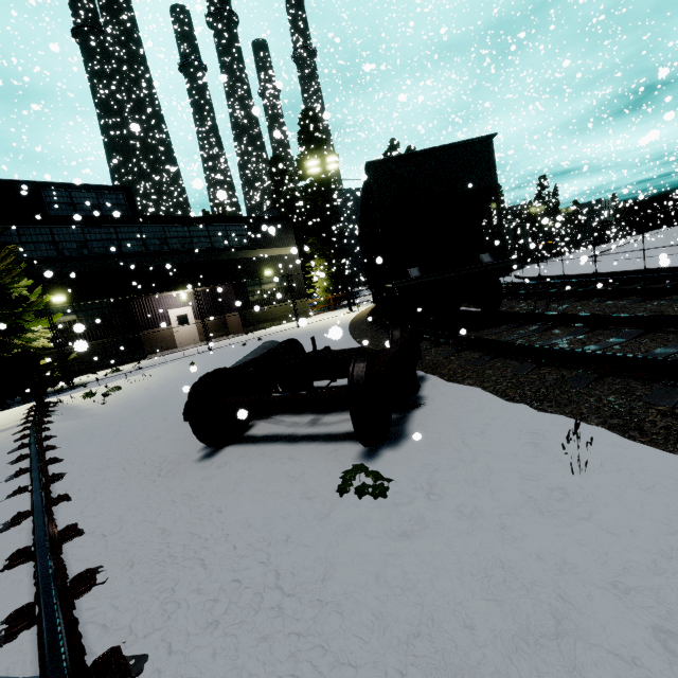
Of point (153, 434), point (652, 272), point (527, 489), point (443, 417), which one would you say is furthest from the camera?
point (652, 272)

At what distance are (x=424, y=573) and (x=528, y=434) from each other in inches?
72.8

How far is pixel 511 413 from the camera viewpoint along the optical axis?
3670 mm

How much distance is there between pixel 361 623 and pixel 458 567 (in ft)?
2.02

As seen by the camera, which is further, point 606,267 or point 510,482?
point 606,267

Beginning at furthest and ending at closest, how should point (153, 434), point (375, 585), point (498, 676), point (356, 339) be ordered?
point (356, 339)
point (153, 434)
point (375, 585)
point (498, 676)

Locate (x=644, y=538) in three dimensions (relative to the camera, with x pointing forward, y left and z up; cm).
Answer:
(188, -169, -111)

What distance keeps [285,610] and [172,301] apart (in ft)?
74.5

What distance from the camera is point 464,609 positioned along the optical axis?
66.2 inches

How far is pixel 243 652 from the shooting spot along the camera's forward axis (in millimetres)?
1621

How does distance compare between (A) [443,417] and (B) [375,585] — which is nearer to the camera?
(B) [375,585]

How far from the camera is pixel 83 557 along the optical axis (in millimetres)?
2479

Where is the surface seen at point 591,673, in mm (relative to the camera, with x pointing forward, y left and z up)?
(1337, -996, -1318)

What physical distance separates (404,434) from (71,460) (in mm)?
4524

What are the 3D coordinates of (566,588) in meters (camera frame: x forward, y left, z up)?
(1.69, -1.13, -1.24)

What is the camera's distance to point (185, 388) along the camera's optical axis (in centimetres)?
776

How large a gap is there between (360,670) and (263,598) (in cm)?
67

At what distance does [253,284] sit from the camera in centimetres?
2362

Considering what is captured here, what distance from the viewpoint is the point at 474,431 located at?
3463 mm

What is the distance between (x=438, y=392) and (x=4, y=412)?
1216 centimetres

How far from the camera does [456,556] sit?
2.01 meters

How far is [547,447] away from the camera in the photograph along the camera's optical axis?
292 cm

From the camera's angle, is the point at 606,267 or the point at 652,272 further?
the point at 606,267
